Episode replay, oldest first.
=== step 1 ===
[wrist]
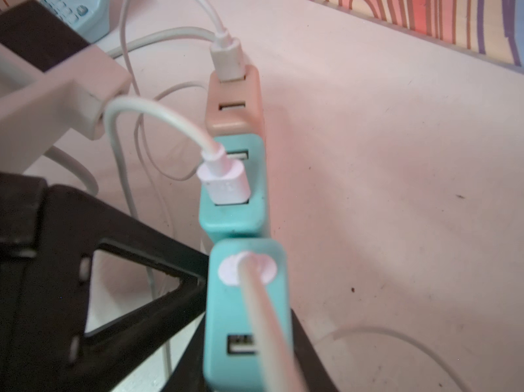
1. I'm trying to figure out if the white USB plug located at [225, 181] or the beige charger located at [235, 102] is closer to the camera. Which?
The white USB plug
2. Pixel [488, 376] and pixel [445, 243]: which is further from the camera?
Pixel [445, 243]
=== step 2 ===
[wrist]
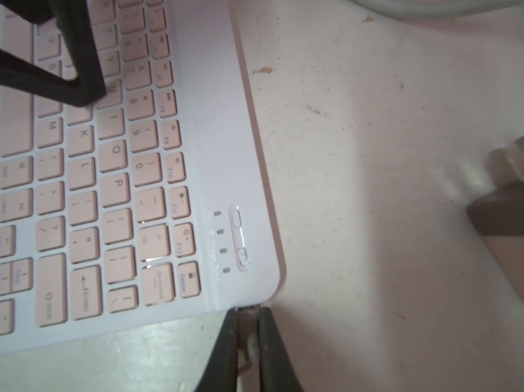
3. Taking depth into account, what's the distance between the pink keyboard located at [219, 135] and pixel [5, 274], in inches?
4.8 inches
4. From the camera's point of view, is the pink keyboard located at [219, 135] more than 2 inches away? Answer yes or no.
Yes
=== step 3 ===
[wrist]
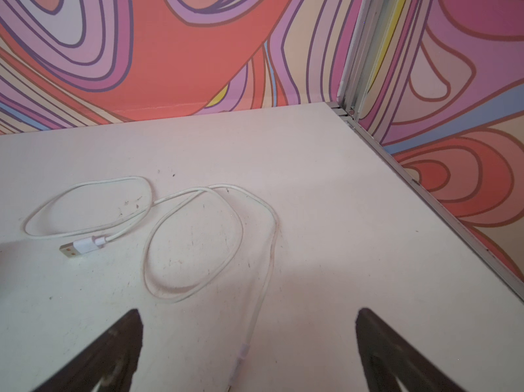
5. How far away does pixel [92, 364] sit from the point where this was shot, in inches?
2.5 inches
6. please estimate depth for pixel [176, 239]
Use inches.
7.9 inches
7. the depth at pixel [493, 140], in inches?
9.4 inches
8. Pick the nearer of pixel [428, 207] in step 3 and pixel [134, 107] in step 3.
Pixel [428, 207] in step 3
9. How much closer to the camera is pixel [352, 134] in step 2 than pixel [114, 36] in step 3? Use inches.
7.7 inches
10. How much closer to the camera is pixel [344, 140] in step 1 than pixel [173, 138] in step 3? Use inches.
5.5 inches
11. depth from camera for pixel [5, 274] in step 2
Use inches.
4.0 inches
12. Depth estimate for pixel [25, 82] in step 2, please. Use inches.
3.4 inches
